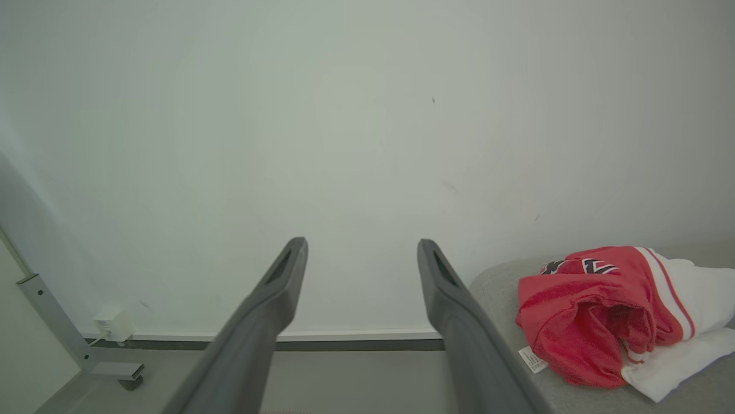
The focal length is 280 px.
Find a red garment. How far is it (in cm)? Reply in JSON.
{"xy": [593, 309], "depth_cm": 24.1}
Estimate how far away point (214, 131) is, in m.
0.570
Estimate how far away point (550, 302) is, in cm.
26.8
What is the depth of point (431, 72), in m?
0.467
